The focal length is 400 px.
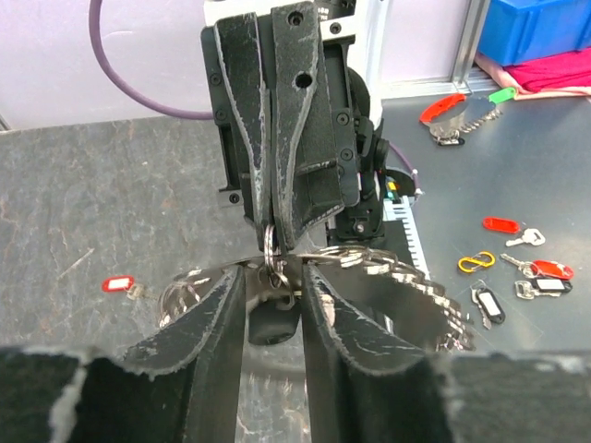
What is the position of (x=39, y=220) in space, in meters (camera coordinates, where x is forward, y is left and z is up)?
(0.665, 0.444, 0.002)

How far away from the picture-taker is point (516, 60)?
790mm

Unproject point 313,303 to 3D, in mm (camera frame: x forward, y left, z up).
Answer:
(106, -5, -22)

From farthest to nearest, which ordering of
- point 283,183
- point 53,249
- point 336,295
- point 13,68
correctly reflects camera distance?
point 13,68
point 53,249
point 283,183
point 336,295

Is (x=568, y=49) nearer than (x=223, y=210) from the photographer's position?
No

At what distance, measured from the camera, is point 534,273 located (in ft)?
1.76

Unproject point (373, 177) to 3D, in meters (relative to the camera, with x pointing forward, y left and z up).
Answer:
(0.602, -0.115, 0.065)

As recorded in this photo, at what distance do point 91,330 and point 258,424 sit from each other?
0.857 feet

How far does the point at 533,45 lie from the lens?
771mm

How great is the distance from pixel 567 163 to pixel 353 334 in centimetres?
73.3

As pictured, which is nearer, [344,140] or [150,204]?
[344,140]

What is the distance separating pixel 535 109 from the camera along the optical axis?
2.508 feet

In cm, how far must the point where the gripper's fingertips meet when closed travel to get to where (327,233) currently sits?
47.3

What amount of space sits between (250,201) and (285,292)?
72mm

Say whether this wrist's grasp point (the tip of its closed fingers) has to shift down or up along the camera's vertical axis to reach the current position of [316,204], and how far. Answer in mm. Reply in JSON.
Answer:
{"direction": "up", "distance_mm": 28}

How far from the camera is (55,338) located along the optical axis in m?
0.52

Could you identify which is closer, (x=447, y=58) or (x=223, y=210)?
(x=223, y=210)

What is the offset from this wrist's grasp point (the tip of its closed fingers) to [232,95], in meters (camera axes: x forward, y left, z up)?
(0.030, 0.020, 0.076)

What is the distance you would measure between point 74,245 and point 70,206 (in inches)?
3.84

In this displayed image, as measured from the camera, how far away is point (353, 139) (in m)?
0.20

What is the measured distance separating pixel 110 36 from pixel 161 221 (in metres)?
0.39

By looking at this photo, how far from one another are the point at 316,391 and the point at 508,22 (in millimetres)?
850

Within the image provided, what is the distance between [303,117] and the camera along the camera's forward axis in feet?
0.55

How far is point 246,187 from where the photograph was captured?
0.686 ft

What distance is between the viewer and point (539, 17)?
0.73m

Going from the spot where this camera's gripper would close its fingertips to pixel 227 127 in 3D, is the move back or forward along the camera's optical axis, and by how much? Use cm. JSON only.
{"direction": "forward", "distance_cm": 6.9}

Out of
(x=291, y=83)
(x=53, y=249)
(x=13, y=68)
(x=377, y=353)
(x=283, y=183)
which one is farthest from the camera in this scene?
(x=13, y=68)
